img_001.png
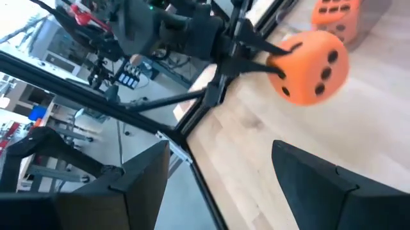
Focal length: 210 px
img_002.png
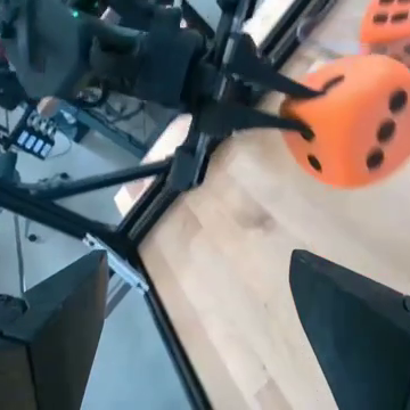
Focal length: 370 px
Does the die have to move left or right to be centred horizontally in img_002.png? left
